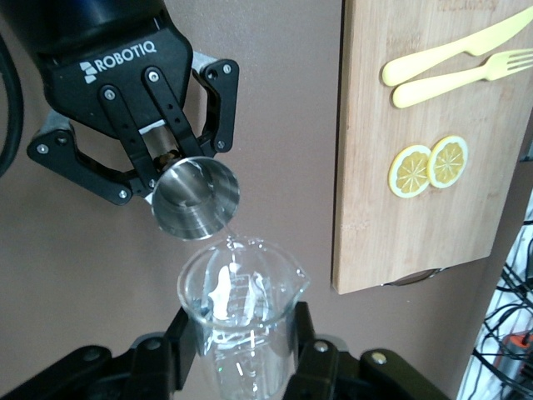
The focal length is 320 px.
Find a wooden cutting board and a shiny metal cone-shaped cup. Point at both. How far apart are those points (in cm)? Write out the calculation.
Wooden cutting board: pixel (366, 167), depth ≈ 32.5 cm
Shiny metal cone-shaped cup: pixel (196, 201), depth ≈ 14.9 cm
Difference across the image ≈ 13.6 cm
Depth difference = 32.5 - 14.9 = 17.6 cm
Distance = √(difference across the image² + depth difference²) = √(13.6² + 17.6²) = 22.2 cm
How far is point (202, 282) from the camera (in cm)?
14.5
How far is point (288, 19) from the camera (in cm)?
26.7
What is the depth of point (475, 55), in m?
0.306
